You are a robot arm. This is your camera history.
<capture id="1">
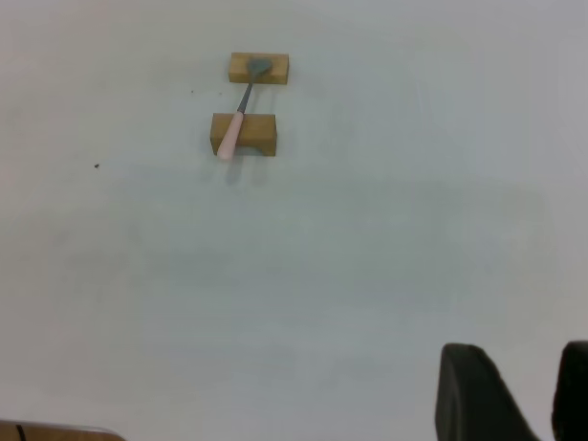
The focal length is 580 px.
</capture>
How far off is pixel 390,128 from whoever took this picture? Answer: About 0.593 m.
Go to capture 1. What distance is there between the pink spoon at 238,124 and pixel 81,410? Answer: About 0.285 m.
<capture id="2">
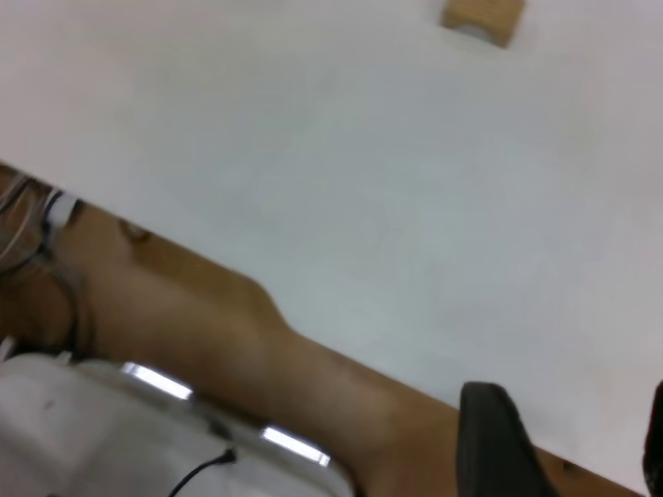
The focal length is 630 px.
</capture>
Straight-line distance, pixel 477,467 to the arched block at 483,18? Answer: About 0.493 m.
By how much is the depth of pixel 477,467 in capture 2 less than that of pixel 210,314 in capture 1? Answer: 0.404 m.
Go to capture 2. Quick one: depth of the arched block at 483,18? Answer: About 0.519 m.
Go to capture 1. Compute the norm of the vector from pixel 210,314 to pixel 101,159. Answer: About 0.198 m.
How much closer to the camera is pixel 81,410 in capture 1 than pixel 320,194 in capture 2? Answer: 0.073 m.
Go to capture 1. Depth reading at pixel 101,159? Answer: About 0.573 m.
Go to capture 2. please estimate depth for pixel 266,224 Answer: About 0.528 m.
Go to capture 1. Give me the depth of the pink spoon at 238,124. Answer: About 0.558 m.
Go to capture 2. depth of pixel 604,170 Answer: About 0.520 m.
